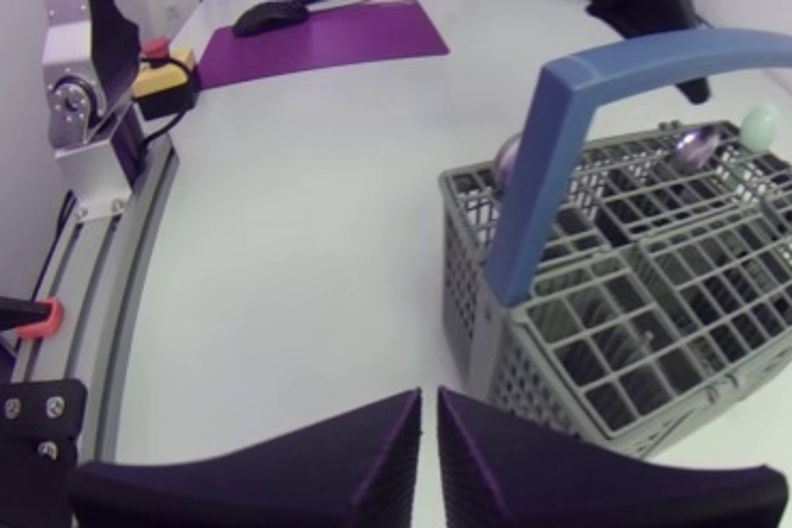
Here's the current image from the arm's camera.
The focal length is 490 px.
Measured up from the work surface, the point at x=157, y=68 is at 5.8 centimeters.
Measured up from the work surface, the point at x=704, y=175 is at 11.6 centimeters.
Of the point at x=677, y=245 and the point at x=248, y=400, the point at x=677, y=245 is higher.
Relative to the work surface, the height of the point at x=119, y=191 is 4.8 centimeters.
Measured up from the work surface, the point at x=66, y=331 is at 4.1 centimeters.
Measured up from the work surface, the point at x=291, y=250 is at 0.0 centimeters.
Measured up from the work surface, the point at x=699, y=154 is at 12.2 centimeters.
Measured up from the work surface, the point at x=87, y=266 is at 4.0 centimeters.
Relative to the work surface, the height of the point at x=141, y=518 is 22.3 centimeters.
